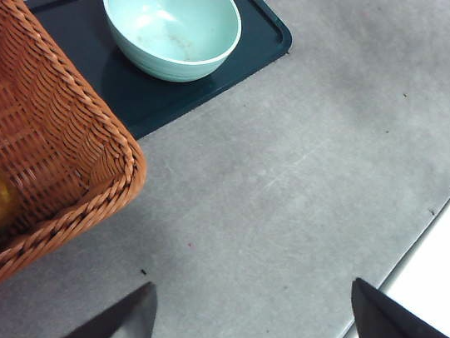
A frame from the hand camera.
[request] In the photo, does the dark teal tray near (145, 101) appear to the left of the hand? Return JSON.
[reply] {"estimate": true}
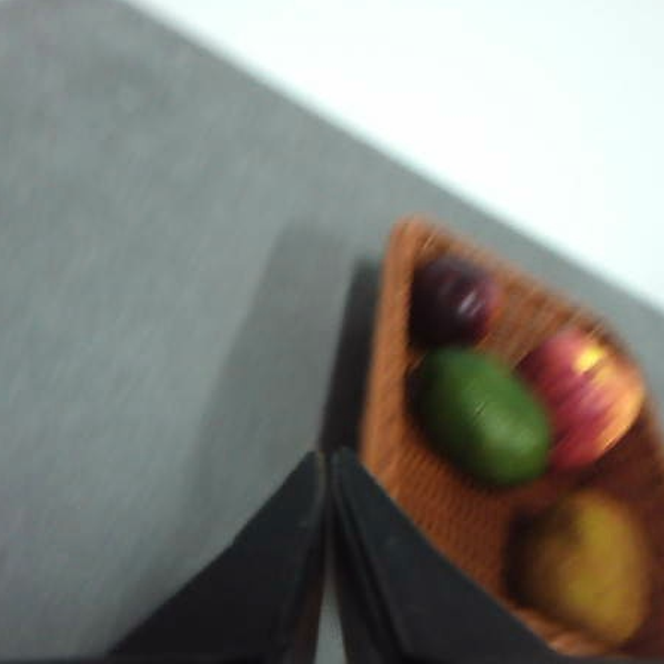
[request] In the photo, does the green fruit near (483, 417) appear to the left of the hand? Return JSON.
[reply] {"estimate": false}
